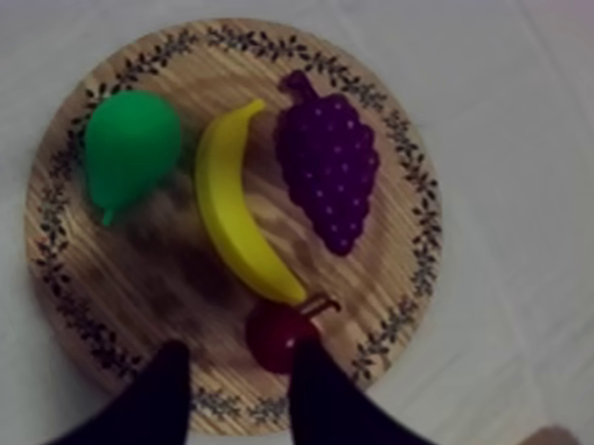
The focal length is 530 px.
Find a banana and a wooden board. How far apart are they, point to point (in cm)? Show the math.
Banana: at (250, 257), depth ≈ 34.2 cm
Wooden board: at (135, 285), depth ≈ 35.6 cm
Gap across the image ≈ 8.1 cm
Depth gap = 35.6 − 34.2 = 1.4 cm
Straight-line distance = √(gap across the image² + depth gap²) = √(8.1² + 1.4²) = 8.2 cm
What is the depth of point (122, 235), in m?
0.357
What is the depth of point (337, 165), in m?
0.343
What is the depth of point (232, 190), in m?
0.343
